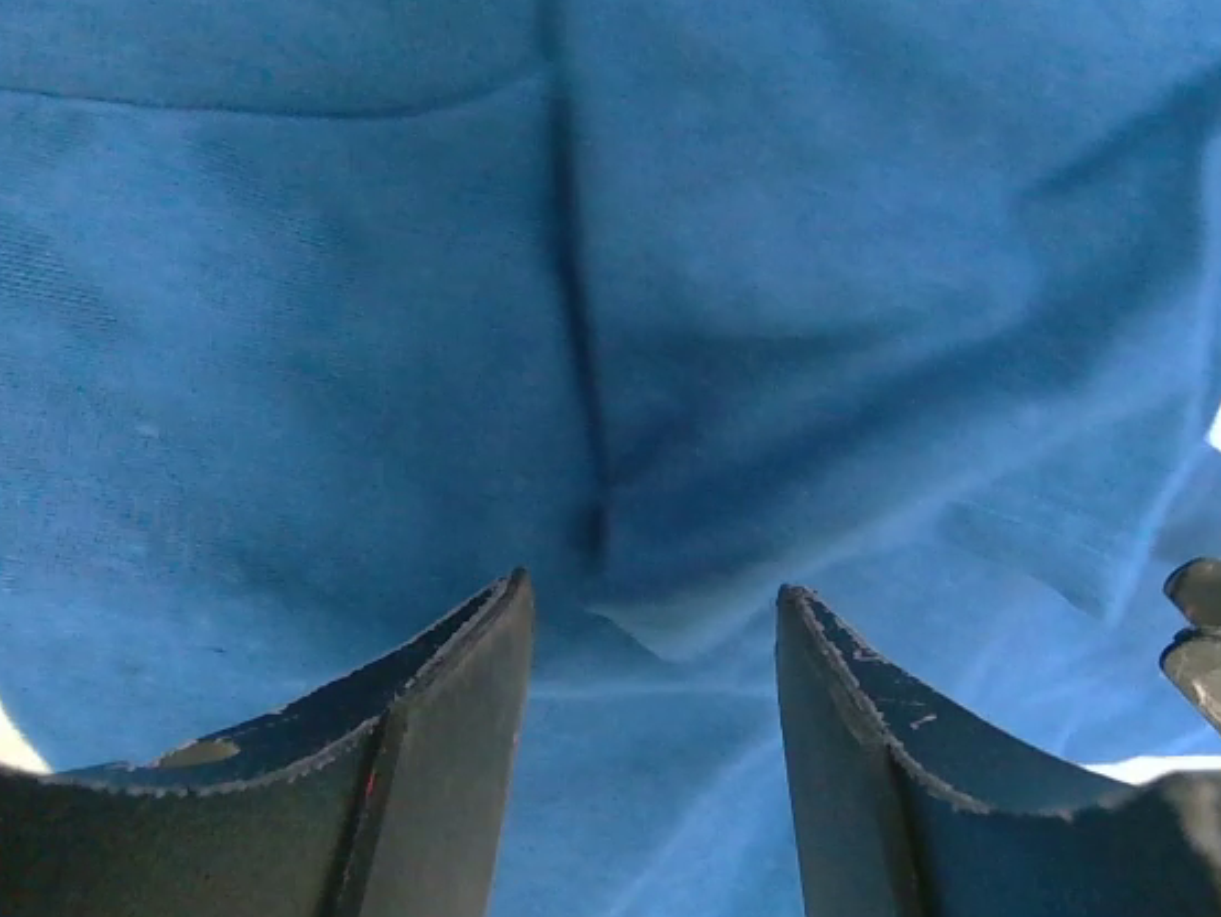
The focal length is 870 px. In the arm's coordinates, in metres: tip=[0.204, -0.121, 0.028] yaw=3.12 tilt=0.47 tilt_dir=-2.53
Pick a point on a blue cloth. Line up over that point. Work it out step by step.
Blue cloth: pixel (673, 287)
Where the gripper would land: (636, 570)
Gap right in the picture ≈ 0.008 m
Gap up in the picture ≈ 0.051 m
Picture right, in the arm's axes = (cos(yaw), sin(yaw)) = (cos(3.12), sin(3.12)) = (-1.000, 0.022)
Picture up, in the arm's axes = (-sin(yaw), cos(yaw)) = (-0.022, -1.000)
Move = gap right × picture right + gap up × picture up = 0.008 × (-1.000, 0.022) + 0.051 × (-0.022, -1.000) = (-0.009, -0.051) m
Goal = tip + move = (0.204, -0.121) + (-0.009, -0.051) = (0.195, -0.172) m
Distance to move = √((-0.009)² + (-0.051)²) = 0.052 m
Lined up before moving (within 0.02 m)? 0.052 ≥ 0.02, so no
